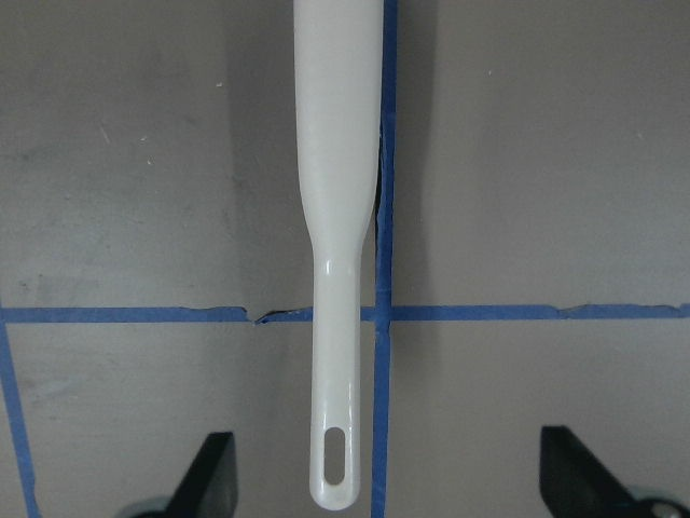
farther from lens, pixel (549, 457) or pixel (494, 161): pixel (494, 161)
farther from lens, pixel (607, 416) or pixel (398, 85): pixel (607, 416)
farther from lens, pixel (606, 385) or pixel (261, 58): pixel (606, 385)
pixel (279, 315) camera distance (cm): 30.8
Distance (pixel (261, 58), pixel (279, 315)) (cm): 14.8
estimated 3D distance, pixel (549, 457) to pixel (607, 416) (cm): 22.8
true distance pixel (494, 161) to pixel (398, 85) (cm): 6.9
